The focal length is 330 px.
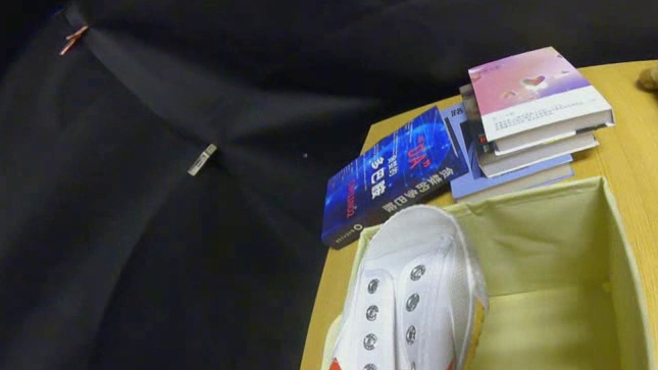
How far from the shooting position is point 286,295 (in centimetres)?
89.5

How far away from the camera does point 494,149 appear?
1.215 ft

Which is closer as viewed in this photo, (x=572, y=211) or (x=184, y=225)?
(x=572, y=211)

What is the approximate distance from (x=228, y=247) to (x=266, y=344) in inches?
11.96

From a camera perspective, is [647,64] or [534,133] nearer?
[534,133]

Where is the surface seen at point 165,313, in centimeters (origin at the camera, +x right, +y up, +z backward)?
(-40.7, -29.5, -66.9)

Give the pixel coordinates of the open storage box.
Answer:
(629,331)

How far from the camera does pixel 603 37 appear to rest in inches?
17.87

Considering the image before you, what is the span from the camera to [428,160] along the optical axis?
17.88 inches

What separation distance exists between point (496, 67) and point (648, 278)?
0.436m

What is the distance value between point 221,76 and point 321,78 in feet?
0.911

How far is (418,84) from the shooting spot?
724 millimetres

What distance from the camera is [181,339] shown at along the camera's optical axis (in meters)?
0.656

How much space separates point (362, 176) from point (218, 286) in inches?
19.63

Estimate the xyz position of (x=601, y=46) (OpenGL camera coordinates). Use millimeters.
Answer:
(493, 382, -470)

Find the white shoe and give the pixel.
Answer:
(402, 311)

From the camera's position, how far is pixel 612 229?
0.525ft

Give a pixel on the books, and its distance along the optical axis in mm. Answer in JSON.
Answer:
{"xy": [533, 112], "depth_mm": 343}

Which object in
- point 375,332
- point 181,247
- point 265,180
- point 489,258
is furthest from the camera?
point 265,180

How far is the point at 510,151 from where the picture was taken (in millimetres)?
355
